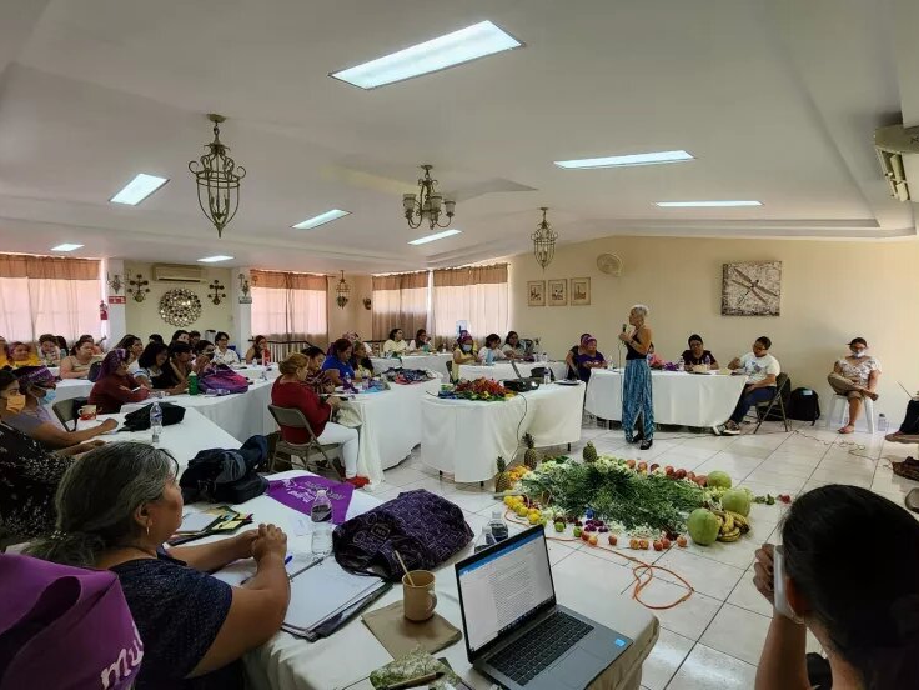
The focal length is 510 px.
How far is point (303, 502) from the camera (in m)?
2.242
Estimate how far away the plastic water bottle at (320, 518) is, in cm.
168.6
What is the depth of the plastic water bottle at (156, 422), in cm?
311.1
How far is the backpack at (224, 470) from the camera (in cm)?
218.2
